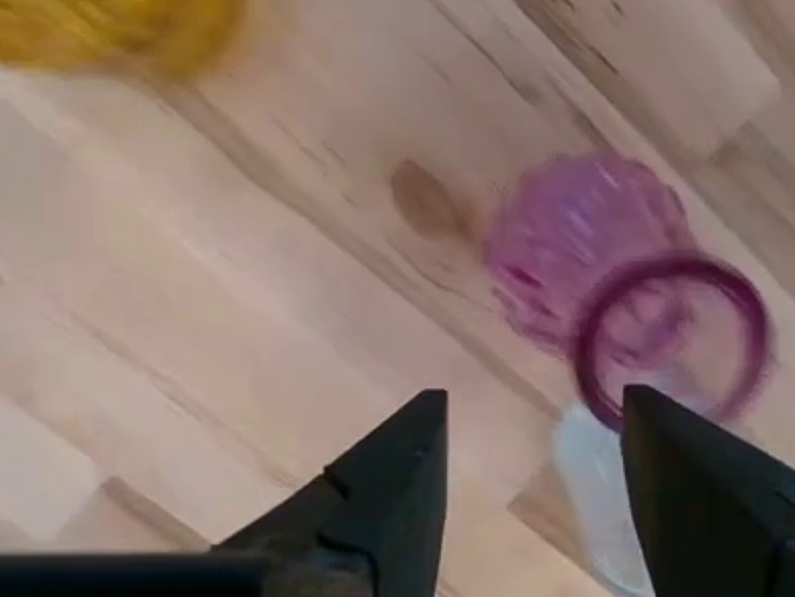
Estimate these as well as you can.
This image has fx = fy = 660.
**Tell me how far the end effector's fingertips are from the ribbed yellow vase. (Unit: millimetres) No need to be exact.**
118

